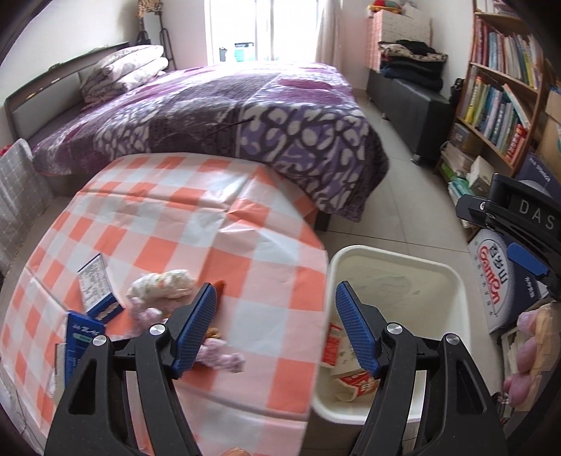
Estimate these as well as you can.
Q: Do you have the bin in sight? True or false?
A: true
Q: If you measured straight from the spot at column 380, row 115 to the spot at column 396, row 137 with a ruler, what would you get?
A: around 474 millimetres
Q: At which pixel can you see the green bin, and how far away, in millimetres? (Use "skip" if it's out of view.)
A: skip
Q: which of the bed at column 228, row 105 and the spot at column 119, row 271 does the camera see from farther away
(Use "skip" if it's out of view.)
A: the bed at column 228, row 105
